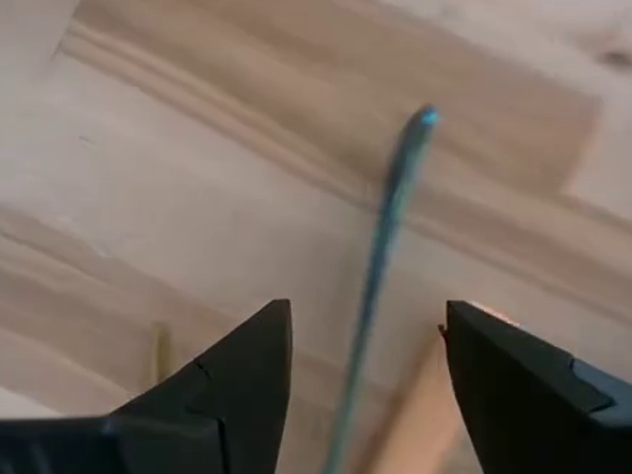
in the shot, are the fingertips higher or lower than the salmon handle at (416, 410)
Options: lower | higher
higher
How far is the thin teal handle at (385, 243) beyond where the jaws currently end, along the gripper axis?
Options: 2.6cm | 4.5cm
4.5cm
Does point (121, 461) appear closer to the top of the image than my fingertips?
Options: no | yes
no
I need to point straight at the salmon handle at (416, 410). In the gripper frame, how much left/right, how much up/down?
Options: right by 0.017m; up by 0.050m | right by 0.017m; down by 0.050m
right by 0.017m; down by 0.050m
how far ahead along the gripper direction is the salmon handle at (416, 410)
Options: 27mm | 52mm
27mm
